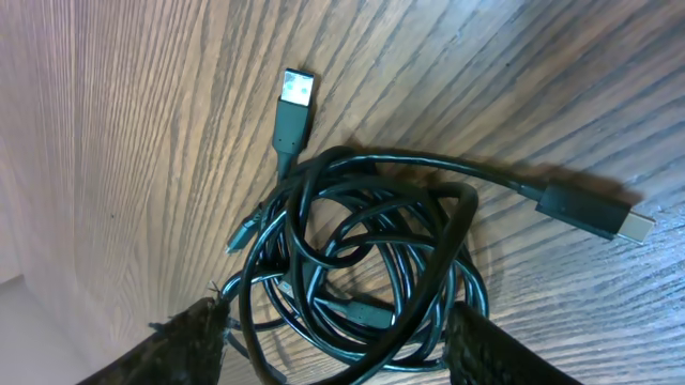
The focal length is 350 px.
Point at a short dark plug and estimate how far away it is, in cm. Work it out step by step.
Location: (293, 98)
Edge pixels: (276, 122), (308, 127)
Size in pixels = √((308 − 276)² + (127 − 122)²) = 32 px
True size ≈ 1.4 cm
Depth = focal length × true size / size in pixels = 350 × 1.4 / 32 = 15.3 cm
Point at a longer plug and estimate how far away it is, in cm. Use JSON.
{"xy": [594, 214], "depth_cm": 10.4}
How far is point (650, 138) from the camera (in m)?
0.097
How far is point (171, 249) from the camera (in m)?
0.290
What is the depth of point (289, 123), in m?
0.152
